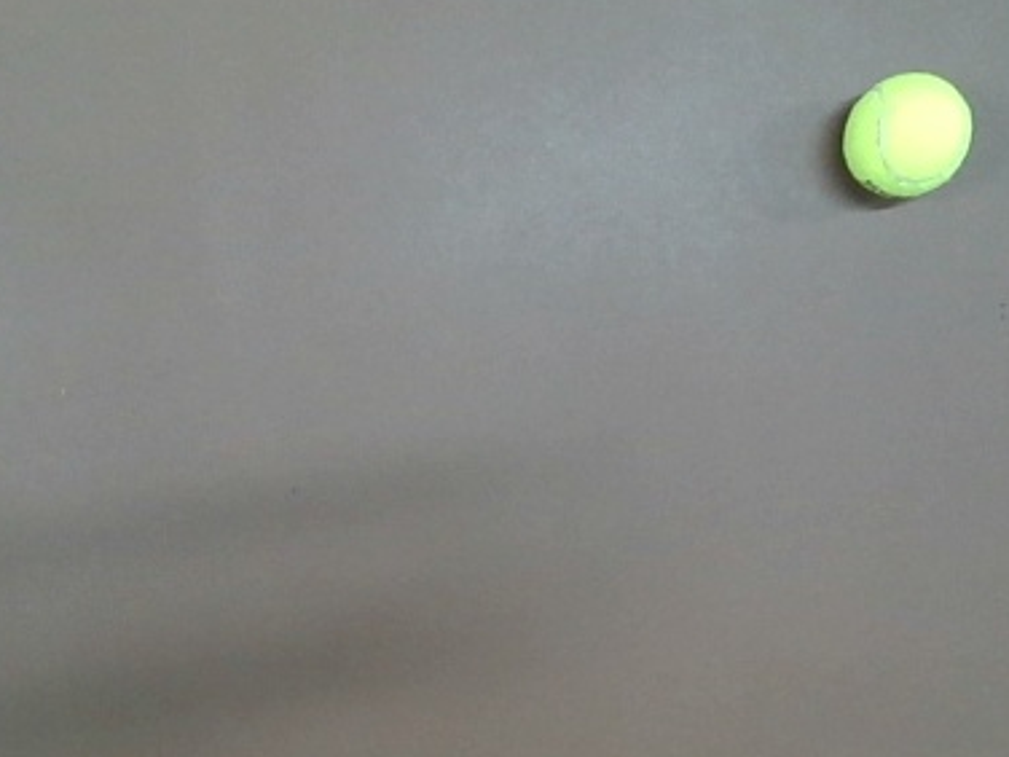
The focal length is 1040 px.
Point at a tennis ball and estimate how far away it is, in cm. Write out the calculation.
Location: (911, 124)
Edges: (843, 135), (970, 135)
Size in the image = 970 - 843 = 127 px
Physical size ≈ 6.5 cm
Depth = focal length · physical size / size in the image = 1040 · 6.5 / 127 = 53.2 cm
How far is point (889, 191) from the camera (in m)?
0.58
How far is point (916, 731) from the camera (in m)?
0.67
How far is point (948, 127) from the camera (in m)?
0.55
